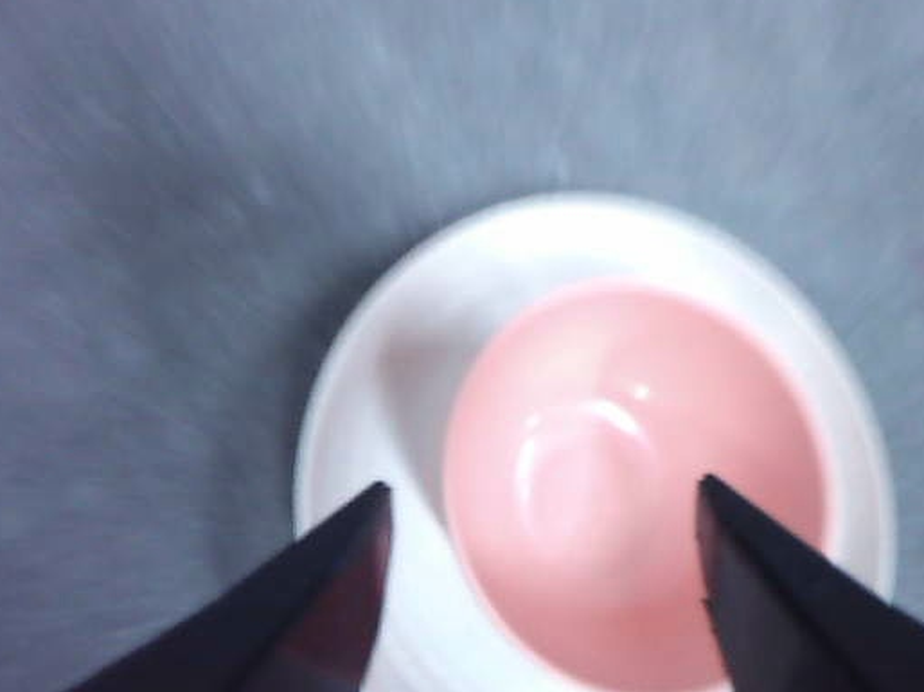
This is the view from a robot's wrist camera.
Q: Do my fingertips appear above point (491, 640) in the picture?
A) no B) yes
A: B
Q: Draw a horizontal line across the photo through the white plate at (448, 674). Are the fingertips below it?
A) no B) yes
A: A
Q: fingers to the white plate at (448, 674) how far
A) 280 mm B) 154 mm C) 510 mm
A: B
